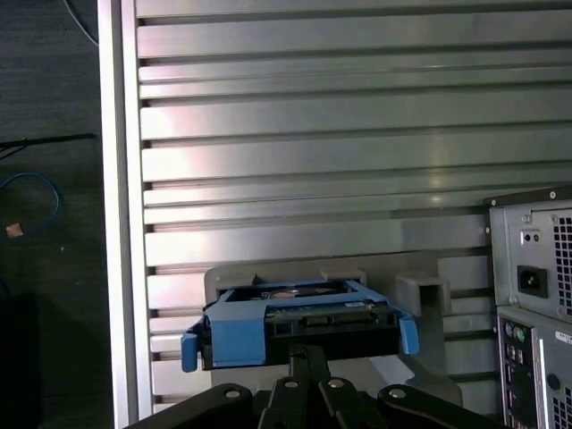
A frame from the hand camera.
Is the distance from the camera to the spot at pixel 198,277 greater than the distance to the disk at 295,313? Yes.
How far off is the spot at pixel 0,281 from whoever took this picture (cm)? Approx. 113.4 cm.
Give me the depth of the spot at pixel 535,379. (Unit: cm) Approx. 27.6 cm.
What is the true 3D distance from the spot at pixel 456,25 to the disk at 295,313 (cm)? Approx. 33.1 cm.
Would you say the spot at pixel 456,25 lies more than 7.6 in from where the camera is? Yes.
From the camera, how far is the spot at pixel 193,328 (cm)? Approx. 18.4 cm.
